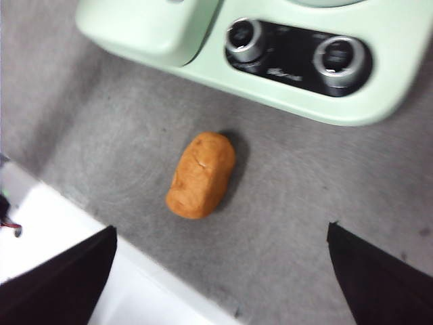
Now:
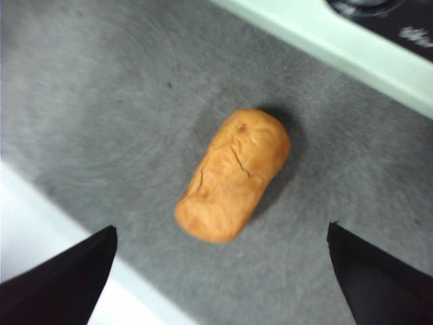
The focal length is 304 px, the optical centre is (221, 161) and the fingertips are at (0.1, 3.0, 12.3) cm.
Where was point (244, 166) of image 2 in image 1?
[200, 163]
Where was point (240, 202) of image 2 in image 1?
[200, 185]
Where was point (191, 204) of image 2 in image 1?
[173, 193]
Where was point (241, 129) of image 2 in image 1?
[198, 143]
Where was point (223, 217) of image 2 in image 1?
[192, 197]
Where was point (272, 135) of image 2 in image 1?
[216, 143]
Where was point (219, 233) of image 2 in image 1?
[191, 208]
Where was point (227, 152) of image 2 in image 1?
[190, 157]
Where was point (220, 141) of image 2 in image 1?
[186, 152]
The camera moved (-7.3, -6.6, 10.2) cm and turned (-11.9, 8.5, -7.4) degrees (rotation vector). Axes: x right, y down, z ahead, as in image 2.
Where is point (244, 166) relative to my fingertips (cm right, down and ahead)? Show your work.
Match in image 1: (200, 163)
Lens distortion: small
With the camera's turn undone = (200, 163) rotated by (11.9, -8.5, 7.4) degrees = (157, 93)
Disparity in x = 157 - 244 = -87 px
Pixels from centre = 157 - 221 = -64 px
Depth = (focal length * move right - pixels from centre * move ahead) / disparity = (304 * (-7.3) - (-64) * 10.2) / (-87) = (-2219.2 - (-652.8)) / (-87) = -1566.4 / (-87) = 18.0 cm
Right of the camera = (x - centre x) * depth / focal length = (244 - 221) * 18.0 / 304 = 1.4 cm
Down from the camera = (y - centre y) * depth / focal length = (166 - 161) * 18.0 / 304 = 0.3 cm
Offset = (right, down, depth) - fingertips = (1.4, 0.3, 18.0) - (0.1, 3.0, 12.3) = (1.3, -2.7, 5.7) cm
Between the fingers? no
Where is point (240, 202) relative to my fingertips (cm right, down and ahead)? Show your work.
Match in image 1: (200, 185)
Lens distortion: small
With the camera's turn undone = (200, 185) rotated by (11.9, -8.5, 7.4) degrees = (155, 115)
Disparity in y = 115 - 202 = -87 px
Pixels from centre = 115 - 161 = -46 px
Depth = (focal length * move down - pixels from centre * move ahead) / disparity = (304 * (-6.6) - (-46) * 10.2) / (-87) = (-2006.4 - (-469.2)) / (-87) = -1537.2 / (-87) = 17.7 cm
Right of the camera = (x - centre x) * depth / focal length = (240 - 221) * 17.7 / 304 = 1.1 cm
Down from the camera = (y - centre y) * depth / focal length = (202 - 161) * 17.7 / 304 = 2.4 cm
Offset = (right, down, depth) - fingertips = (1.1, 2.4, 17.7) - (0.1, 3.0, 12.3) = (1.0, -0.6, 5.4) cm
Between the fingers? no
